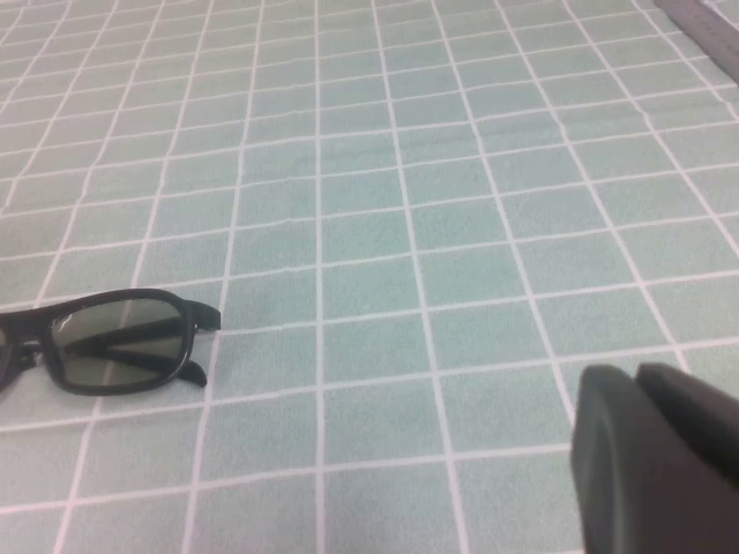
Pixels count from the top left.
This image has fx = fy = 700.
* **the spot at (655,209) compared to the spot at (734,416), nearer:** the spot at (734,416)
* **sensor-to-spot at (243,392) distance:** 31.5 centimeters
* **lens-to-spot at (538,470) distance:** 27.0 centimeters
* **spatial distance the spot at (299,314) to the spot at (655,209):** 19.4 centimeters
